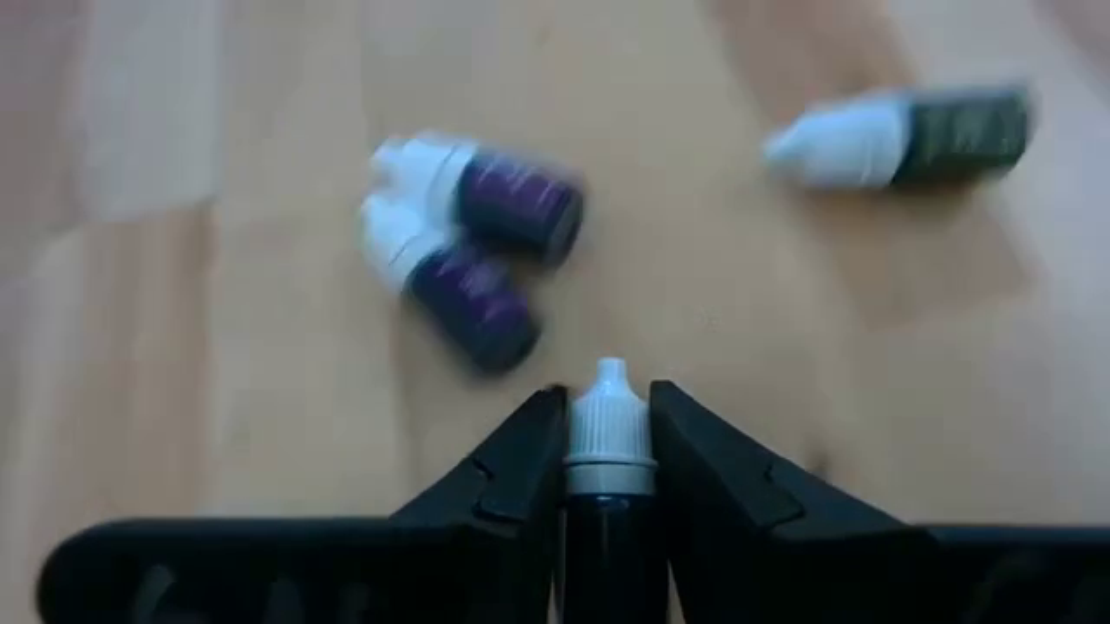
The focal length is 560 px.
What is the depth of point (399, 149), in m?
0.11
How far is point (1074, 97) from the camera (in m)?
0.11
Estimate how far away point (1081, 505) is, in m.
0.09
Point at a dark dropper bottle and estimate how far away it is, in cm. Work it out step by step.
Pixel: (614, 546)
Edges: (568, 491), (654, 491)
Apparent size = 654 - 568 = 86 px
Real size ≈ 1.4 cm
Distance = focal length × real size / apparent size = 560 × 1.4 / 86 = 9.1 cm
